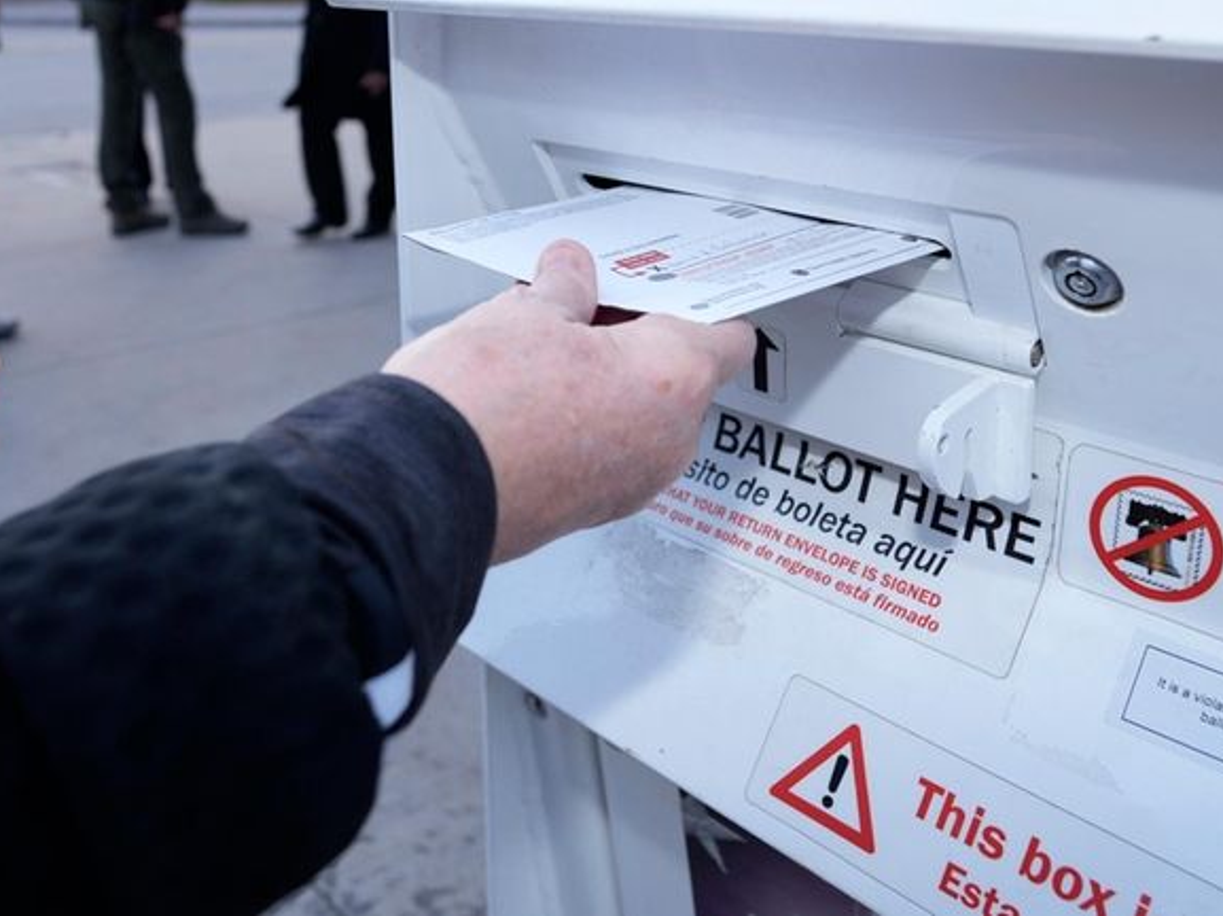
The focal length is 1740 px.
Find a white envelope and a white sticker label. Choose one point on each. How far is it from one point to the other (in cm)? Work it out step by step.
White envelope: pixel (681, 251), depth ≈ 63.2 cm
White sticker label: pixel (865, 537), depth ≈ 69.0 cm
Difference in the image plane ≈ 13.4 cm
Depth difference = 69.0 - 63.2 = 5.8 cm
Total distance = √(difference in the image plane² + depth difference²) = √(13.4² + 5.8²) = 14.6 cm
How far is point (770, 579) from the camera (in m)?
0.713
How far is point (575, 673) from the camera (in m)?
0.747
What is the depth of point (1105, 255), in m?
0.570
